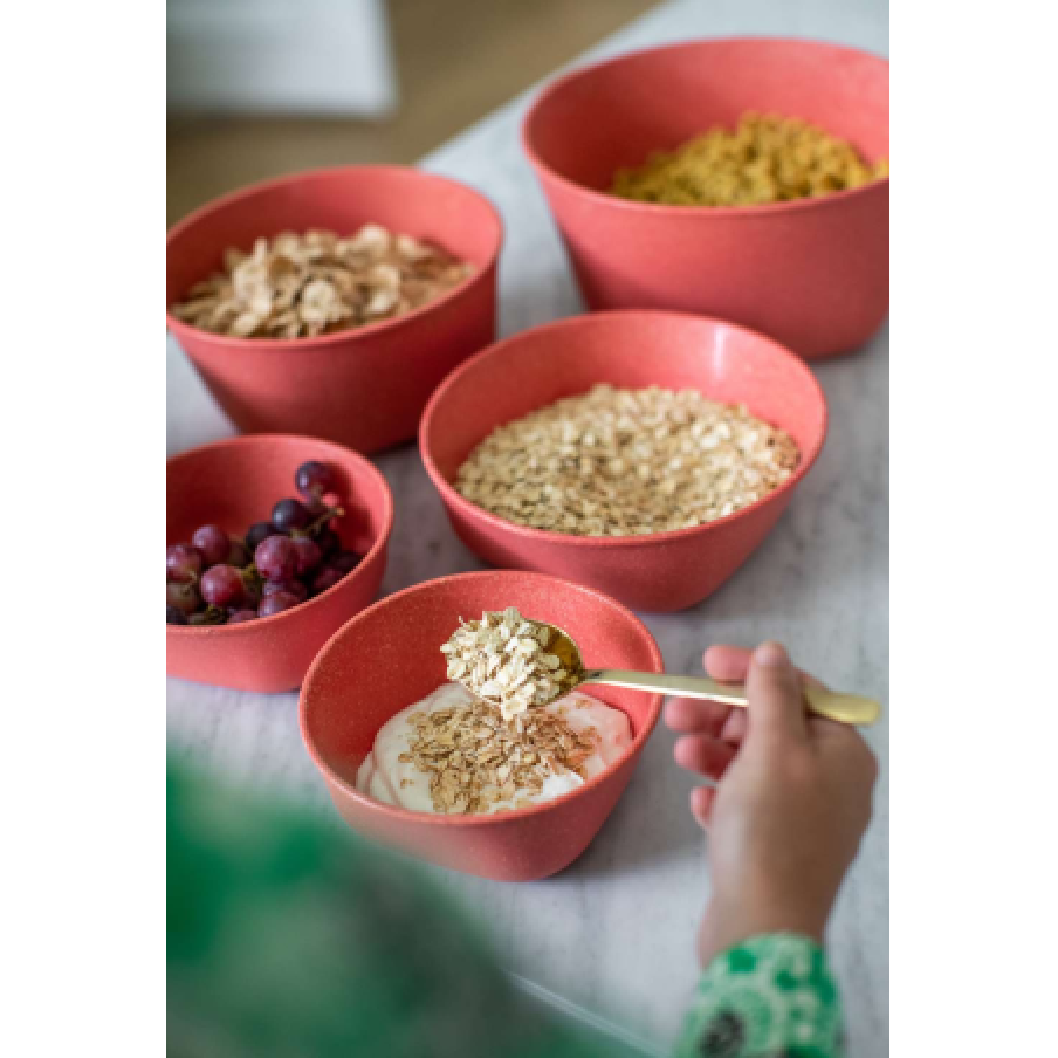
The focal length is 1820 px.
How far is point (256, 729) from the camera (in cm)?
71.1
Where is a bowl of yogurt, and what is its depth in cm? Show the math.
Position in the image: (469, 740)
Endpoints: (300, 722), (651, 731)
Apparent span = √((651 − 300)² + (731 − 722)²) = 351 px
Physical span ≈ 12.5 cm
Distance = focal length × physical span ÷ apparent span = 1820 × 12.5 ÷ 351 = 64.8 cm
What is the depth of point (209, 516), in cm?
78.3
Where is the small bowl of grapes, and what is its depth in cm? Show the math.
Position in the image: (268, 555)
Endpoints: (204, 682), (326, 441)
Apparent span = √((326 − 204)² + (682 − 441)²) = 270 px
Physical span ≈ 10.7 cm
Distance = focal length × physical span ÷ apparent span = 1820 × 10.7 ÷ 270 = 72.1 cm
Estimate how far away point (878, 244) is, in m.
0.821
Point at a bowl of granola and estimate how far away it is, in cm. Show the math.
Position in the image: (626, 450)
Endpoints: (424, 464), (822, 436)
Apparent span = √((822 − 424)² + (464 − 436)²) = 399 px
Physical span ≈ 16.8 cm
Distance = focal length × physical span ÷ apparent span = 1820 × 16.8 ÷ 399 = 76.6 cm
